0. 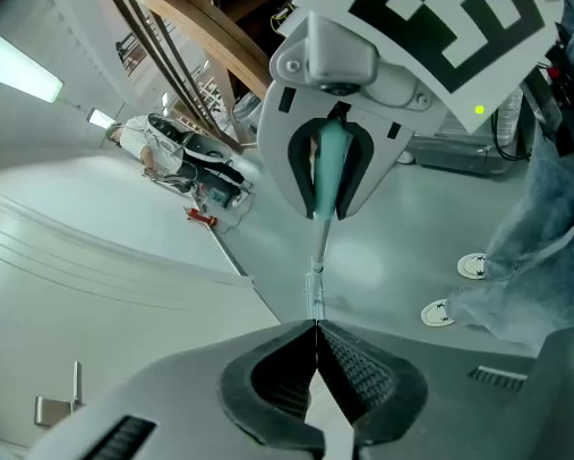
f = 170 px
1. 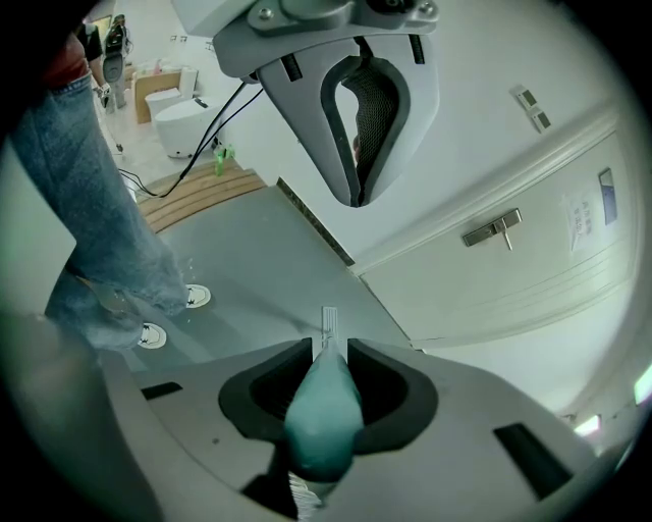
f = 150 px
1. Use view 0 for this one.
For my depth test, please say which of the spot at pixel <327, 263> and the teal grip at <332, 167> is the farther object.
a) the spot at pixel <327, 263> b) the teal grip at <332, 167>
a)
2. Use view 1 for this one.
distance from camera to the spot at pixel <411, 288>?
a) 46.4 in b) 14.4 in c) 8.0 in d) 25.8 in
a)
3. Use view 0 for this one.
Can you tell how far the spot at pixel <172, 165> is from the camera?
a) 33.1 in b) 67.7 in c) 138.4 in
b)
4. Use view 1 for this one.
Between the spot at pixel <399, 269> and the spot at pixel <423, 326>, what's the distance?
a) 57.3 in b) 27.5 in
b)
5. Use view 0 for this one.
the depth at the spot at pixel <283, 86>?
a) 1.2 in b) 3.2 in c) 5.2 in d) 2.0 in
b)
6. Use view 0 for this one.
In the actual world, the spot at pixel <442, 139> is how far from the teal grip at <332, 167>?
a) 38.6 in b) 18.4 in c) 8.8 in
a)
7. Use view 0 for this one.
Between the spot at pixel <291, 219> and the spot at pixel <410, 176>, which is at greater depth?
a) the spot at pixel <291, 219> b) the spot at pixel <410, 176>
a)
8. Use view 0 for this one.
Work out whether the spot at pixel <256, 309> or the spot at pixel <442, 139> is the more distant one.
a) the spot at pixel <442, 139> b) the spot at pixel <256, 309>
b)
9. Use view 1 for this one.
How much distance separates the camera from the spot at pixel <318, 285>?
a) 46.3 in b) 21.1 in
a)
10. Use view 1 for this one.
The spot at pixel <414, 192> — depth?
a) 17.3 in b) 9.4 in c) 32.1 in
c)
